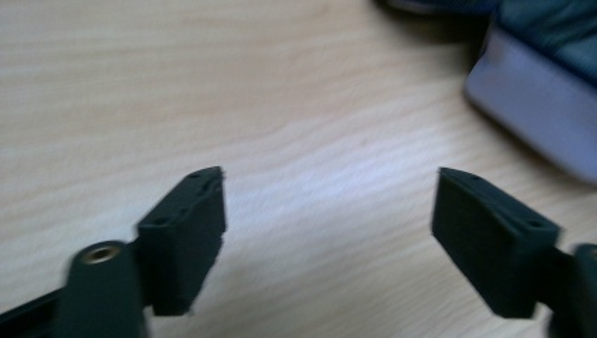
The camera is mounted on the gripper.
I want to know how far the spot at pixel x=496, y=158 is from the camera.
6 in

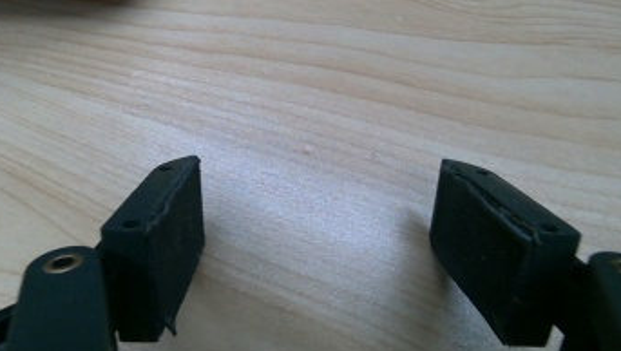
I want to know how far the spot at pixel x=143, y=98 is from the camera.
5 in

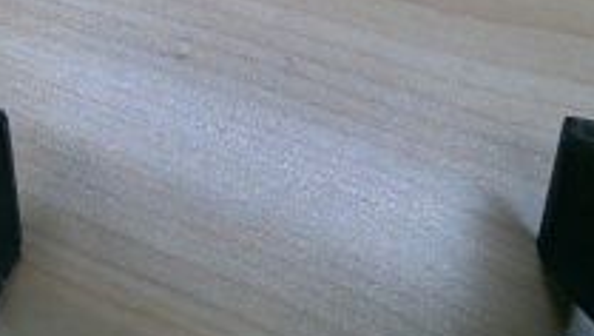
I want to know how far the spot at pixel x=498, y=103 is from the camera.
5 in

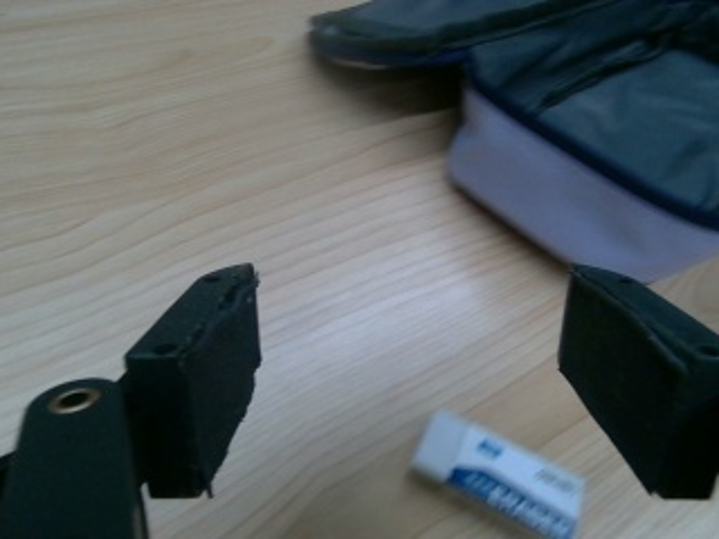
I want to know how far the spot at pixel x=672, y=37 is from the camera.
11 in

